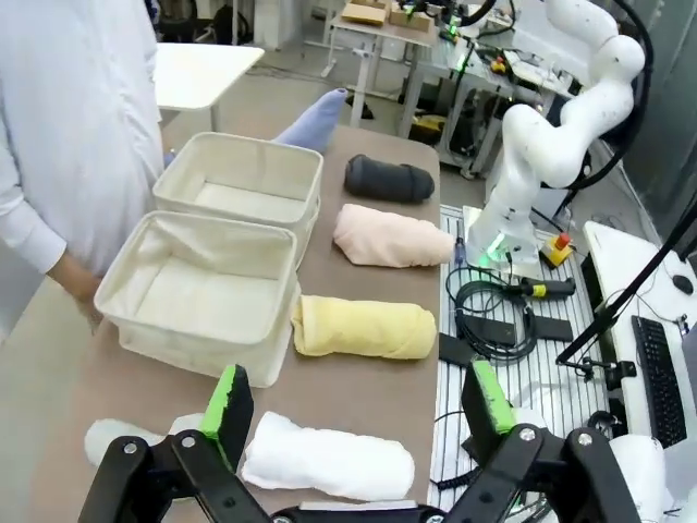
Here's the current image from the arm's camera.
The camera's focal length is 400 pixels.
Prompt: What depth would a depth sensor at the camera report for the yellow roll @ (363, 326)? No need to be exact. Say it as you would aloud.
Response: Twenty-four inches.

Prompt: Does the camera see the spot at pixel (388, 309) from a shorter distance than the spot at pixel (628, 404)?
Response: Yes.

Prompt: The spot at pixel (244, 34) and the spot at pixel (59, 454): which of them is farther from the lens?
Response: The spot at pixel (244, 34).

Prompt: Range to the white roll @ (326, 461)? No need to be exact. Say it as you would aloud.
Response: Eighteen inches.

